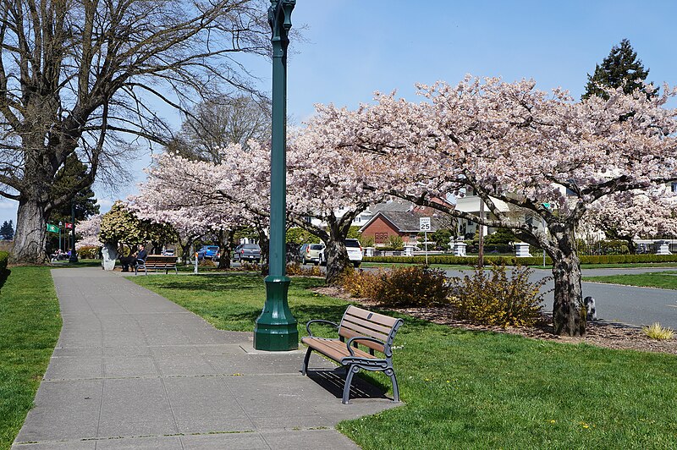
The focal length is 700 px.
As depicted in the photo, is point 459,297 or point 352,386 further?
point 459,297

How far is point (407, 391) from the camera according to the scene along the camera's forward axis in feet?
23.4

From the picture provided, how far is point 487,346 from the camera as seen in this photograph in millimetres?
10516

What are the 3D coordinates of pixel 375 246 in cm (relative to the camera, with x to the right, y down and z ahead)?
(373, 218, 7125)

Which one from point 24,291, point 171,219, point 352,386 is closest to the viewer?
point 352,386

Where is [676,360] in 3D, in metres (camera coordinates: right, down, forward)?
(4.45, 1.79, 9.27)

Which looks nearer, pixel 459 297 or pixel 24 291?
pixel 459 297

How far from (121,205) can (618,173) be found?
101ft

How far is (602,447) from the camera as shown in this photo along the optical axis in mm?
5258

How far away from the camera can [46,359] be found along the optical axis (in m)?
8.90

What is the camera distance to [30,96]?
3603cm

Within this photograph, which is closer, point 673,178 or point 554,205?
point 673,178

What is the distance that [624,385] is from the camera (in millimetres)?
7531

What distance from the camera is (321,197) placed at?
1955cm

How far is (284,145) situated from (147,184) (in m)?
28.1

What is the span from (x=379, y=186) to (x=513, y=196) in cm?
442

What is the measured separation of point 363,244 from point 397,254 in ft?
24.8

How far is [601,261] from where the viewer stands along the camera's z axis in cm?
4538

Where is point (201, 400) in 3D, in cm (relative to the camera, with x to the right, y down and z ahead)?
(-131, 168, 672)

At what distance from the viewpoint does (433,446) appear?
17.1 ft

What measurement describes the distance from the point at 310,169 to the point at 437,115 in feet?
19.9

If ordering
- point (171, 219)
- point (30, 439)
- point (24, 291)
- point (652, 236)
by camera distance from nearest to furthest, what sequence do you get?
point (30, 439)
point (24, 291)
point (171, 219)
point (652, 236)

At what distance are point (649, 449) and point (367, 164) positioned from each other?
9.33m
